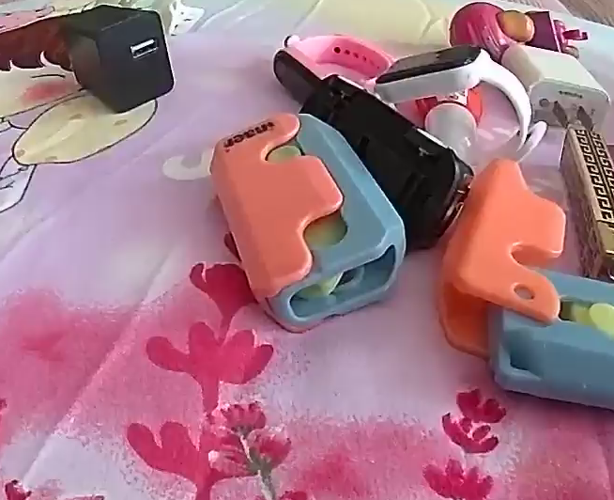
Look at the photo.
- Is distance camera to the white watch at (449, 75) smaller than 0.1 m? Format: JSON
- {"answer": false}
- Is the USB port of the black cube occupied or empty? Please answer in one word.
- Empty
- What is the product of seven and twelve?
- The product of seven and twelve is eighty-four.
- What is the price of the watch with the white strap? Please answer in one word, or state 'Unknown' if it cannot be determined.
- Unknown
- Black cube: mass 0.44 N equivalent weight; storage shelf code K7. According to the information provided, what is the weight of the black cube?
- The stated weight of the black cube is 0.44 N.
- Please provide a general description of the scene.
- Several small items are gathered on a fabric surface printed with pink flowers and cartoon-like drawings. Two orange and blue plastic objects lie towards the middle and right, with two wrist-worn devices behind them. A black cube and a white plug are placed farther back on either side.
